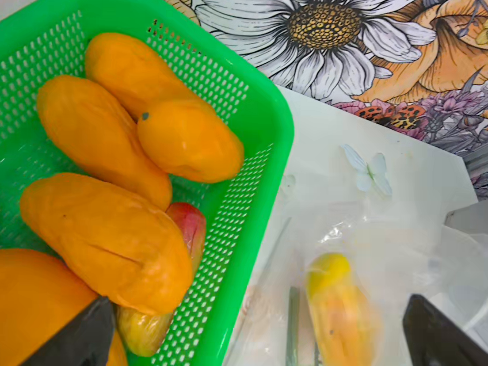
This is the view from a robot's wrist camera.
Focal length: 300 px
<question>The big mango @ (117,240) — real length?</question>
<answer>0.139 meters.</answer>
